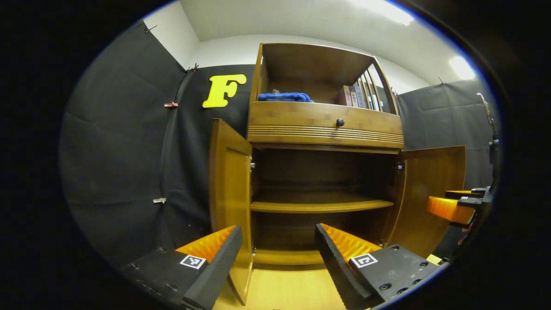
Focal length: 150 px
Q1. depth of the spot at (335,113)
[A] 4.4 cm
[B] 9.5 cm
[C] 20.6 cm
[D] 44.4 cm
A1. D

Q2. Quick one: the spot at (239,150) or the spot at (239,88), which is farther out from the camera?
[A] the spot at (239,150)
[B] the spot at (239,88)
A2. B

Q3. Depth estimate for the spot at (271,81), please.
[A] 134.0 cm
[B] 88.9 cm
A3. B

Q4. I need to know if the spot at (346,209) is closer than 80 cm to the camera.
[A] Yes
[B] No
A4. A

